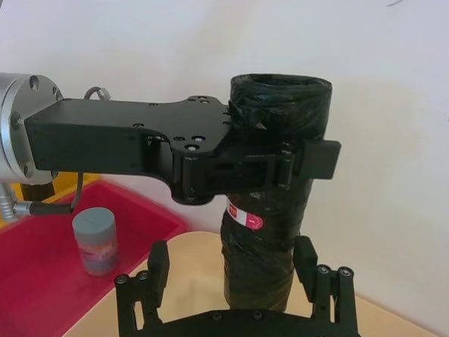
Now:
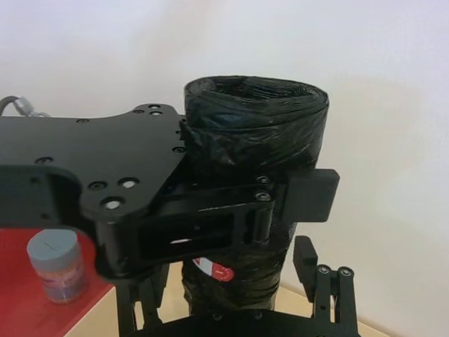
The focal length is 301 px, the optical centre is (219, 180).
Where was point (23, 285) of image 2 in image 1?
[63, 259]
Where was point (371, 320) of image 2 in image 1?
[374, 299]
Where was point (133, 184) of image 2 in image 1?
[201, 139]
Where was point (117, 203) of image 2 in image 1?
[194, 148]
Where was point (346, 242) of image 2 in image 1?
[352, 226]
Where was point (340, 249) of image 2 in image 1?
[347, 232]
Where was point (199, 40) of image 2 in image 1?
[230, 48]
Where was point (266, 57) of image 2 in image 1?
[287, 63]
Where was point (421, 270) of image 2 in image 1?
[418, 250]
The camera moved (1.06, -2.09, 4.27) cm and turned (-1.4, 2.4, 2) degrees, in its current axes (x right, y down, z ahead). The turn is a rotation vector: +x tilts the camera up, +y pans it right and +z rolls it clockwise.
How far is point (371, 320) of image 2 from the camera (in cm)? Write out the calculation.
Same point in image 1: (374, 299)
Lens distortion: small
With the camera's turn undone = (374, 299) rotated by (1.4, -2.4, -2) degrees = (361, 283)
Disparity in y = 283 − 320 = -37 px
Pixels from centre = 283 − 180 = 103 px
Depth = (focal length × move down − pixels from centre × move ahead) ÷ disparity = (301 × (-2.09) − 103 × 4.27) ÷ (-37) = (-629.09 − 439.81) ÷ (-37) = -1068.9 ÷ (-37) = 28.9 cm
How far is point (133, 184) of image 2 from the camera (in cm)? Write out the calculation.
Same point in image 1: (201, 139)
Lens distortion: small
With the camera's turn undone = (201, 139) rotated by (1.4, -2.4, -2) degrees = (187, 132)
Disparity in x = 187 − 133 = 54 px
Pixels from centre = 187 − 219 = -32 px
Depth = (focal length × move right − pixels from centre × move ahead) ÷ disparity = (301 × 1.06 − (-32) × 4.27) ÷ 54 = (319.06 − (-136.64)) ÷ 54 = 455.7 ÷ 54 = 8.4 cm
